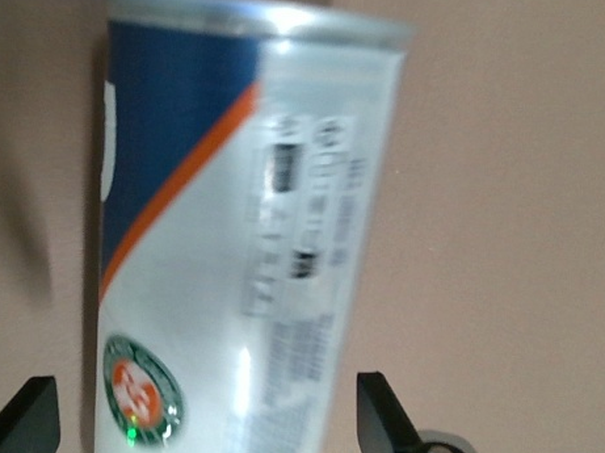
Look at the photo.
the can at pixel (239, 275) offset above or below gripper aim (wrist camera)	up by 4cm
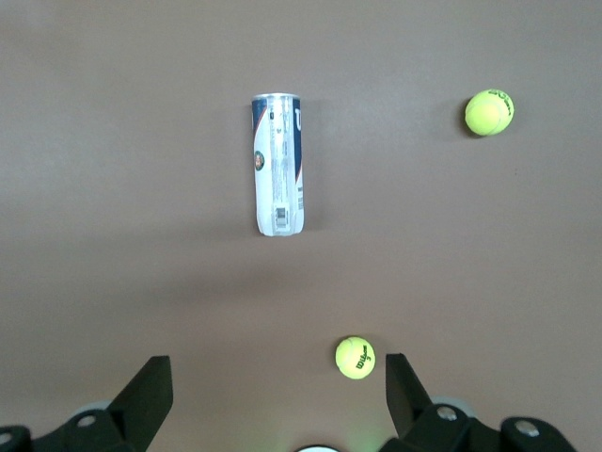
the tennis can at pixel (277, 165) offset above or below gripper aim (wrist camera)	up by 11cm
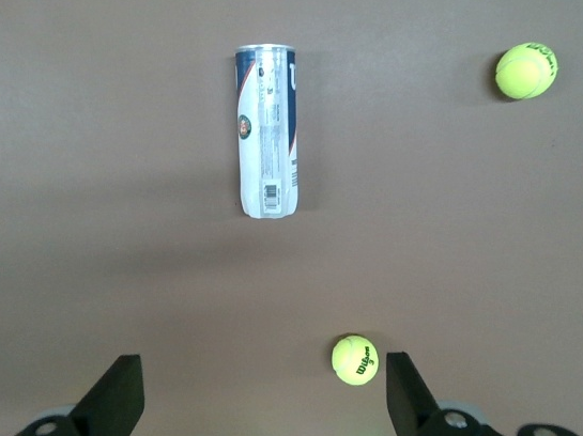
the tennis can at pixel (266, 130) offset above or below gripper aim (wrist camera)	up by 11cm
